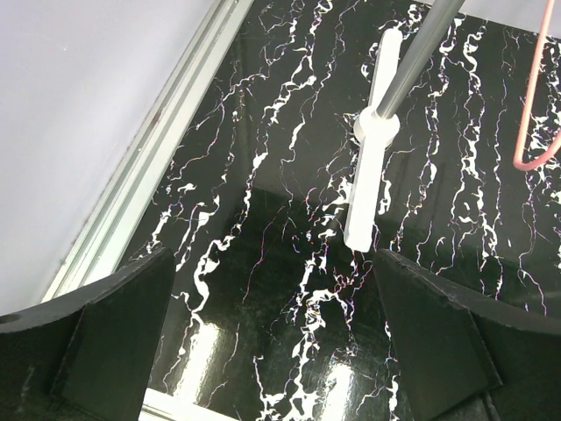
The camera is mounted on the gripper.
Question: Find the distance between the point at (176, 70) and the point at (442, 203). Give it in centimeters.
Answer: approx 43.6 cm

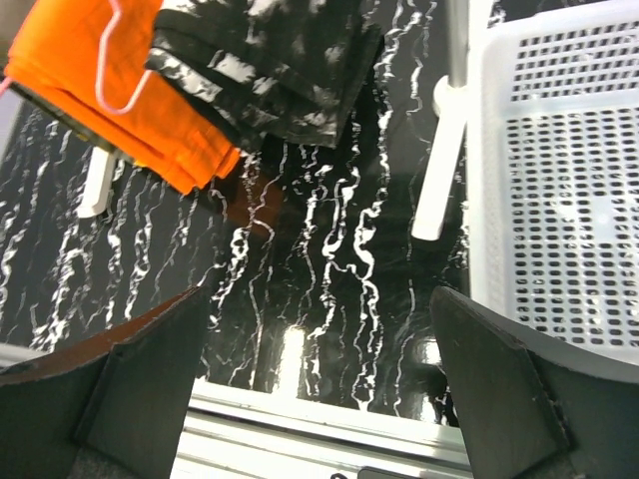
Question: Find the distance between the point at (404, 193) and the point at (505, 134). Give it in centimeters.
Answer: approx 13.2 cm

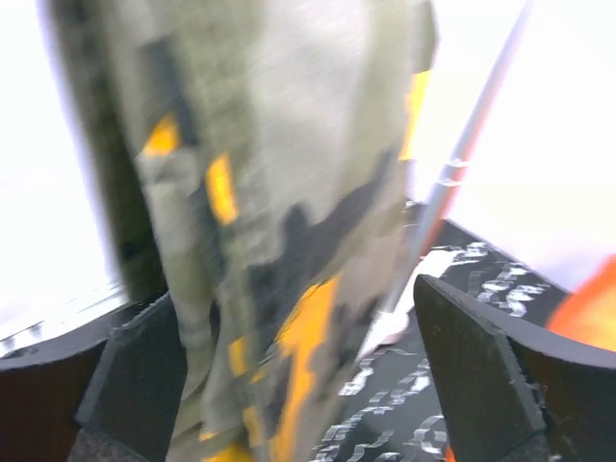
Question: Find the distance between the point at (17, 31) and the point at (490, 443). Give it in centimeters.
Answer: approx 47.9 cm

